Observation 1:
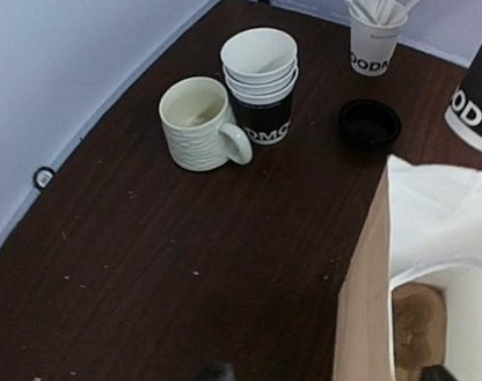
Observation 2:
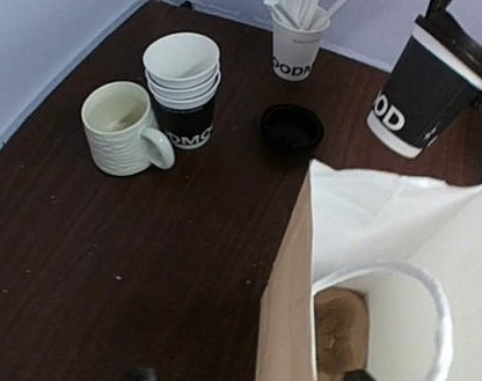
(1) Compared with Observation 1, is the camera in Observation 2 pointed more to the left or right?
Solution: right
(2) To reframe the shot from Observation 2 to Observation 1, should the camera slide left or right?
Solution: left
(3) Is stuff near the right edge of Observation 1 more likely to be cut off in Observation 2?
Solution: no
